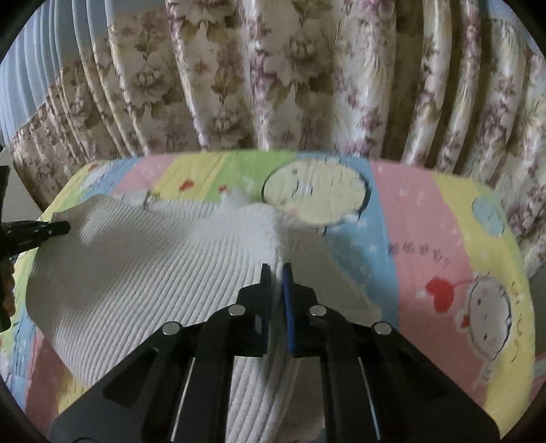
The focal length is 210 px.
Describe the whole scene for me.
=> A pale, crumpled item lies on a bright covering with pastel bands and cartoon shapes. Patterned drapery hangs along the back, black gripper jaws reach in from the bottom, and part of another black device shows at the left edge.
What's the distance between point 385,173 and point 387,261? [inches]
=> 6.1 inches
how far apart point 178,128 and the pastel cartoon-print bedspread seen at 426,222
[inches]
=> 27.9 inches
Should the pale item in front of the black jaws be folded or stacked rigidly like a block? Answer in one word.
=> Folded
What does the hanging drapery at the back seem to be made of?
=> Floral-printed fabric
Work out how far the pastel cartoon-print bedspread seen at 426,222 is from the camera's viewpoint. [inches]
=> 8.4 inches
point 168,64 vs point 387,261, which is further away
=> Point 168,64
